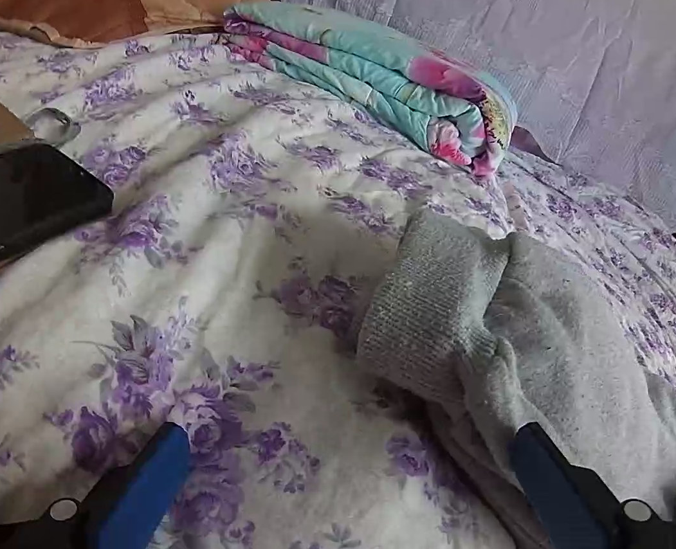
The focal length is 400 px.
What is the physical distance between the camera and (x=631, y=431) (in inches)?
6.18

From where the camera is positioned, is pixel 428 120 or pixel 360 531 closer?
pixel 360 531

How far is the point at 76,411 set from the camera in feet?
0.277

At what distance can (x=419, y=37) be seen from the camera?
75.7cm

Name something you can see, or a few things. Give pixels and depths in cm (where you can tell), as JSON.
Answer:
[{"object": "brown pillow", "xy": [109, 5]}, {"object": "purple-flowered cover", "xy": [225, 347], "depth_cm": 13.0}]

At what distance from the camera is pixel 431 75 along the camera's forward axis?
0.444 m

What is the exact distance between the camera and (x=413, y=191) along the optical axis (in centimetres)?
32.9

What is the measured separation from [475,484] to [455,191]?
30.1 cm

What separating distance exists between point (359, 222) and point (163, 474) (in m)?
0.194

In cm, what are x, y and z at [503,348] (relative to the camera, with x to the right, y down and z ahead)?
(5.5, 2.4, 12.2)

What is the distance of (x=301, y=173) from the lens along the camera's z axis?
26.7 centimetres

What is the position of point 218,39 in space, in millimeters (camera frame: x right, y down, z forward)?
(-174, -348, 488)

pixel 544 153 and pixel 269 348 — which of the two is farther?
pixel 544 153

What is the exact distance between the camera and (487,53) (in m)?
0.722

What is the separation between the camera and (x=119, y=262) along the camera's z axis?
0.128m

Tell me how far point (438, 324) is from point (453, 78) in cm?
41.9

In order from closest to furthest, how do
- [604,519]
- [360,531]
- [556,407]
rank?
1. [604,519]
2. [360,531]
3. [556,407]

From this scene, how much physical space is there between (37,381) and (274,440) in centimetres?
7.3
